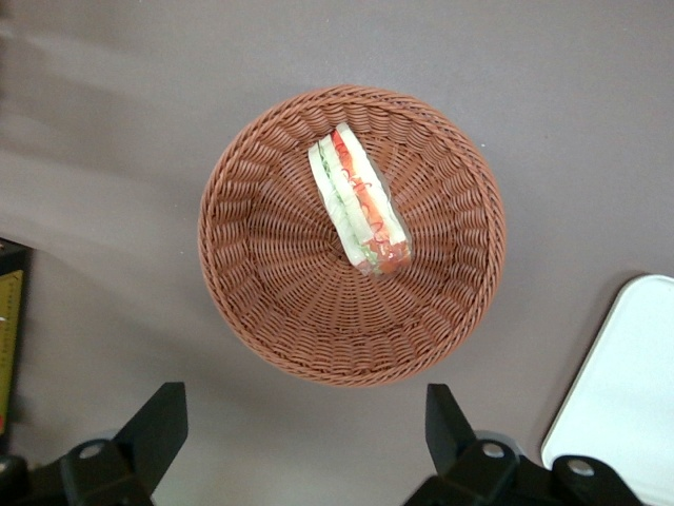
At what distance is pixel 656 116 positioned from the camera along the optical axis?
393mm

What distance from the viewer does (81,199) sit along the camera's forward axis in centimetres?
45.2

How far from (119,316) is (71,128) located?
0.216 m

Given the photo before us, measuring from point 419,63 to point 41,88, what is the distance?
39.0 cm

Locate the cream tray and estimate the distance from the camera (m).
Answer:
[627,390], 0.464 m

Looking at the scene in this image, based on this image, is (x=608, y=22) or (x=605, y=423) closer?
(x=608, y=22)

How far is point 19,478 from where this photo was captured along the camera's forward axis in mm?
99

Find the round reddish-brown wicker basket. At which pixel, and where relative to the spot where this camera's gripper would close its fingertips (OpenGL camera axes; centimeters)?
[243, 286], offset (-9.0, 2.3, -27.2)

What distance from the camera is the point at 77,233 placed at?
0.462m

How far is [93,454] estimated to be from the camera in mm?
102

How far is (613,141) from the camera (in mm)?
401

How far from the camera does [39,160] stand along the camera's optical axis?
44.4 centimetres

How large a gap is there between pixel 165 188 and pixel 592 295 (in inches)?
18.81

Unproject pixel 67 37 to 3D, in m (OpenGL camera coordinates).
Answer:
(-0.274, 0.223, -0.410)

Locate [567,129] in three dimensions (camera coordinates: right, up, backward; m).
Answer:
(0.225, 0.128, -0.401)

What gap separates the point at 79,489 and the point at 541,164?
439 millimetres

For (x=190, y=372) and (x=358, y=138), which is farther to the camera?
(x=190, y=372)

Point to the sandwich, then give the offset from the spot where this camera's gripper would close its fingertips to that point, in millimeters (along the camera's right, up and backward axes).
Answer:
(358,206), offset (27, 94, -161)

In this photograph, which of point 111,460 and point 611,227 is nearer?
point 111,460

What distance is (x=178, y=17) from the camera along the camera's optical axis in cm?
39.9
